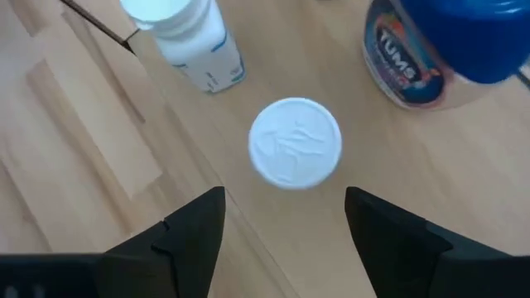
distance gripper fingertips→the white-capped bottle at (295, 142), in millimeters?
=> 22
